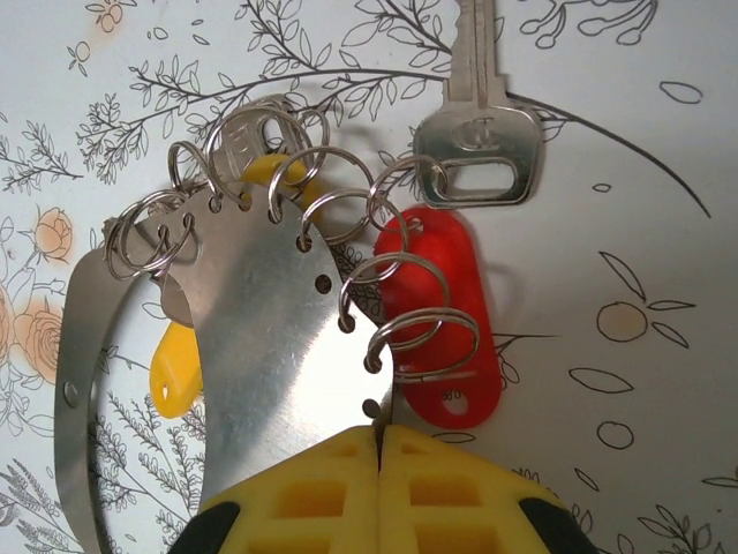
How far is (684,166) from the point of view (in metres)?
0.078

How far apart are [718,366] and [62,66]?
0.184m

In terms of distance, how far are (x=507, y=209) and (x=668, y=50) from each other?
38mm

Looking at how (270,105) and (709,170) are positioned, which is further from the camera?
(270,105)

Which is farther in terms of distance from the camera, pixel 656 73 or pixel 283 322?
pixel 283 322

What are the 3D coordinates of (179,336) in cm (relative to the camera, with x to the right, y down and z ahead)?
(-5.2, 1.6, 12.1)

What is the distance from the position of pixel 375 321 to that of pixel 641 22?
0.075m

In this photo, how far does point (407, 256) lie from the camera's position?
0.298ft

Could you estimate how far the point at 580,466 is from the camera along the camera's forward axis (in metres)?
0.091

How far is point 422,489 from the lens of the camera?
0.232ft

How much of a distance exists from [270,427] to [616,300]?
0.259 ft

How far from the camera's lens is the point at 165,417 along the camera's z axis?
128mm

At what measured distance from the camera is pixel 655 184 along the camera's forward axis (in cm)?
8.0

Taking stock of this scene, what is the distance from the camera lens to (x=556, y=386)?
0.299 feet

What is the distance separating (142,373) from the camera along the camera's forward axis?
138 millimetres

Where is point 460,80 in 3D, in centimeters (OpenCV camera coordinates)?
(1.8, -4.0, 9.1)

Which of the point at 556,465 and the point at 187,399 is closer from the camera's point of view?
the point at 556,465

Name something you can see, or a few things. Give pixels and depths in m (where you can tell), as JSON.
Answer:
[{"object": "keyring", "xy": [266, 334]}, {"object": "silver key", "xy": [480, 127], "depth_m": 0.091}, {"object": "worktop", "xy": [646, 208], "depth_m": 0.081}]
